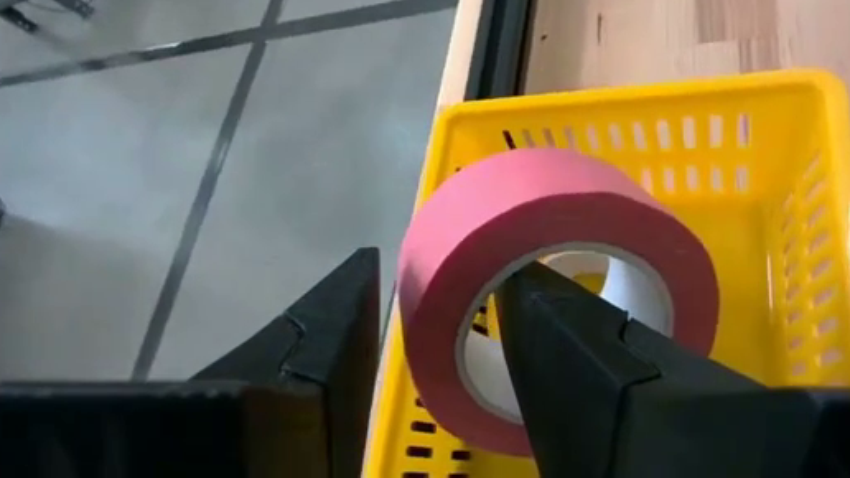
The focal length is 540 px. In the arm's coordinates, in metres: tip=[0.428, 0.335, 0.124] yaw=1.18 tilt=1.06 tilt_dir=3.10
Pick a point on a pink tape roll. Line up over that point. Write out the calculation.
Pink tape roll: at (439, 272)
Where the gripper would land: (450, 279)
Offset right in the image ~ 0.006 m (measured parallel to the ground, though from here the point appears left of the landing spot)
Offset up in the image ~ -0.006 m
Image right, in the arm's axes = (cos(yaw), sin(yaw)) = (cos(1.18), sin(1.18)) = (0.381, 0.925)
Image up, in the arm's axes = (-sin(yaw), cos(yaw)) = (-0.925, 0.381)
Move = offset right * image right + offset up * image up = 0.006 * (0.381, 0.925) + (-0.006) * (-0.925, 0.381) = (0.008, 0.003) m
Goal = tip + move = (0.428, 0.335) + (0.008, 0.003) = (0.436, 0.338) m
Length of the move = sqrt(0.008**2 + 0.003**2) = 0.009 m
Lined up already (within 0.02 m)? 0.009 < 0.02, so yes
